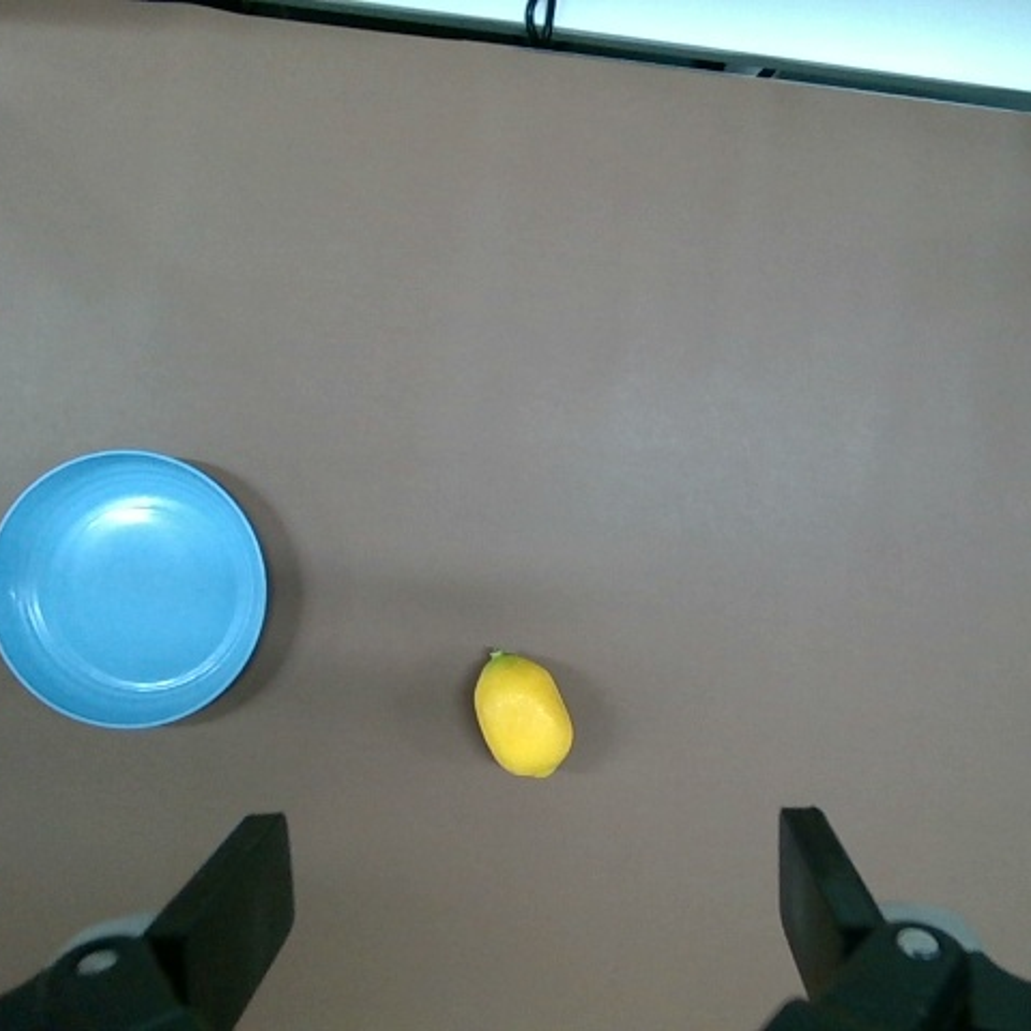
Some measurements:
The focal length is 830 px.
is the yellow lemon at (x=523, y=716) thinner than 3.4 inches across Yes.
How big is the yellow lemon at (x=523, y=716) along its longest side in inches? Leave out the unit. 3.9
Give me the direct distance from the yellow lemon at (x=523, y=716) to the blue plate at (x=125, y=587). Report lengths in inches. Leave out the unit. 12.1
